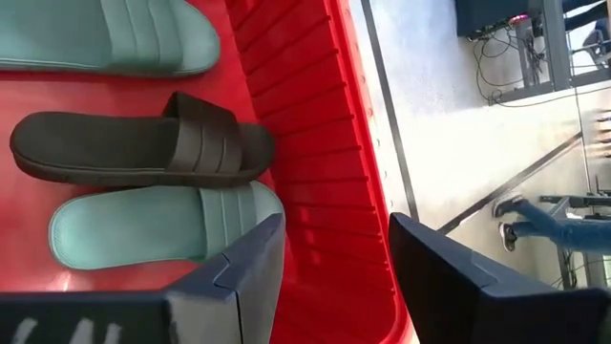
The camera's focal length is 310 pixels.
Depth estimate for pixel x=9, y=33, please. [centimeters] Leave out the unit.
28.4
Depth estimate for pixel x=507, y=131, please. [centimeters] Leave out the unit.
271.4
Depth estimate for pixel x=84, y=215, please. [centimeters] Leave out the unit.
30.7
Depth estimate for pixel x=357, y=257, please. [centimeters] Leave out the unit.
35.8
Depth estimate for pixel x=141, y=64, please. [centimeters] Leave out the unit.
32.9
